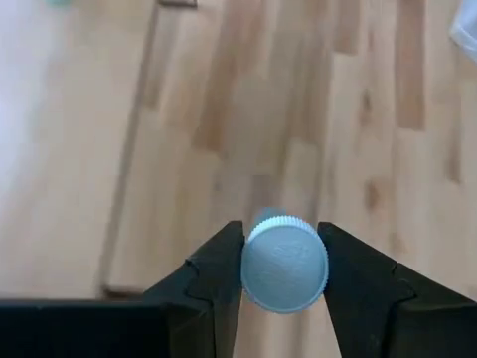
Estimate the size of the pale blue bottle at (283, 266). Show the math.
Physical size ~ 2.6 cm
Edges: (266, 310), (302, 220)
Apparent size = sqrt((302 - 266)**2 + (310 - 220)**2) = 97 px
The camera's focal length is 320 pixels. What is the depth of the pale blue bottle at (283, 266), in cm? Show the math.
Distance = focal length * physical size / apparent size = 320 * 2.6 / 97 = 8.6 cm
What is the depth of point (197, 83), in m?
0.43
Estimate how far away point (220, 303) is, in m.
0.06
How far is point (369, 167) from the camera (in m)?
0.41
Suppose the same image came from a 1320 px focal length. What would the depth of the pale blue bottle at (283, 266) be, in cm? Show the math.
Distance = focal length * physical size / apparent size = 1320 * 2.6 / 97 = 35.4 cm
